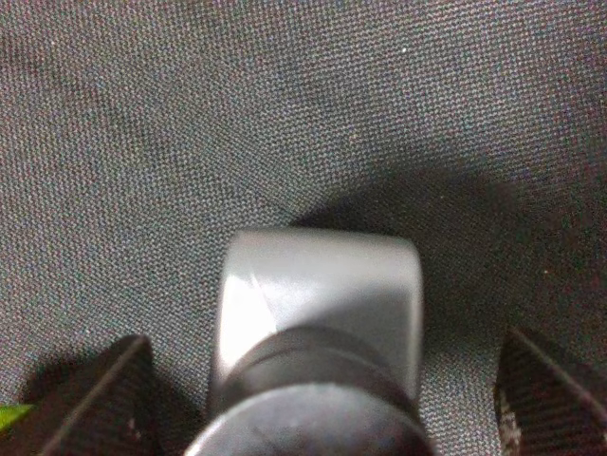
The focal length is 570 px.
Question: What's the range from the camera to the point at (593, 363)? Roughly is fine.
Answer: About 7 inches

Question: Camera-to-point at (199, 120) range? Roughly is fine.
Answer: About 8 inches

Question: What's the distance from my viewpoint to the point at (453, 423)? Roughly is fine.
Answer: About 7 inches

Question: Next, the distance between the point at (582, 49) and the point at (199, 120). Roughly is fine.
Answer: About 5 inches

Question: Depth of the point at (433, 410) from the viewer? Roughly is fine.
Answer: About 7 inches

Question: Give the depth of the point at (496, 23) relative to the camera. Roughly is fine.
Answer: About 8 inches

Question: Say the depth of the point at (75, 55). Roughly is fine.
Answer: About 8 inches

